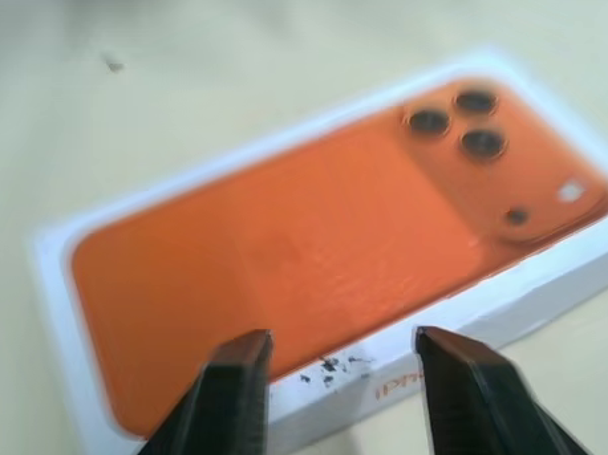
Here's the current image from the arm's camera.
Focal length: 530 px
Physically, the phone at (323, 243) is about 14.5 centimetres in length.
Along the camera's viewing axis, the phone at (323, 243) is 14.3 centimetres out.
